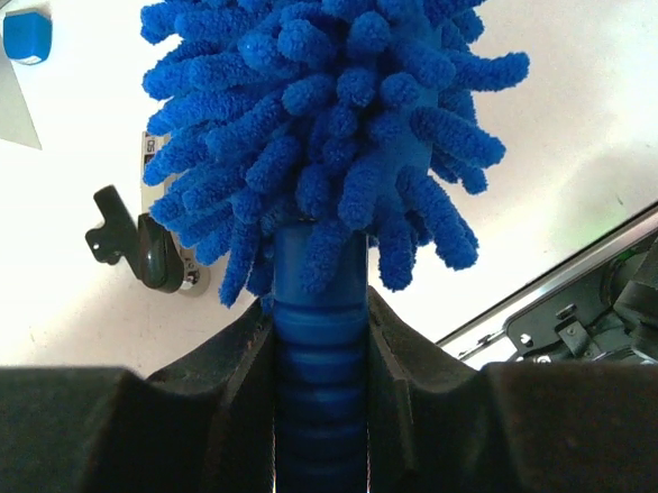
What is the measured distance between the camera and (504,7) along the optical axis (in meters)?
0.350

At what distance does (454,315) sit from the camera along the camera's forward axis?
35.1 centimetres

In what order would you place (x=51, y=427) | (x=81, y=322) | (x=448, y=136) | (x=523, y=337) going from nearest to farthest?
(x=51, y=427) < (x=448, y=136) < (x=523, y=337) < (x=81, y=322)

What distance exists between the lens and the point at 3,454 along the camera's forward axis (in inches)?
1.20

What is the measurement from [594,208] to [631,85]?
3.76 inches

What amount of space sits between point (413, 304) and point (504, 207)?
105 millimetres

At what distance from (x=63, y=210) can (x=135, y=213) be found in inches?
3.37

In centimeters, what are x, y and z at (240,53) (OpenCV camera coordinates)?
(-2.0, -4.4, 10.0)

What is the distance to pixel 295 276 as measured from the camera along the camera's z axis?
4.40 inches

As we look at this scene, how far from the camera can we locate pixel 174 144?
11.0 cm

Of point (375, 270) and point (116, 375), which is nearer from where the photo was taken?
point (116, 375)

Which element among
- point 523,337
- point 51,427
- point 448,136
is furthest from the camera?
point 523,337

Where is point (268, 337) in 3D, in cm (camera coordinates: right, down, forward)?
(-1.4, 2.1, 10.0)

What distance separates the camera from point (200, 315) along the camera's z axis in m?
0.402

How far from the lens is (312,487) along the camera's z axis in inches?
4.32

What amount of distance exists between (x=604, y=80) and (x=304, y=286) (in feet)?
1.111

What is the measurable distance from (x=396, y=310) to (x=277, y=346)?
0.863ft

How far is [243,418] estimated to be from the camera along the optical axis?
6.7 cm

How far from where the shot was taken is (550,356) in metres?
0.330

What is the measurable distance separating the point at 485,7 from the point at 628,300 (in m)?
0.259

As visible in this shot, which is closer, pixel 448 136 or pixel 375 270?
pixel 448 136

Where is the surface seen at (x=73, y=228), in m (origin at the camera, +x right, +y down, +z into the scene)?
(-0.257, -0.018, 0.439)
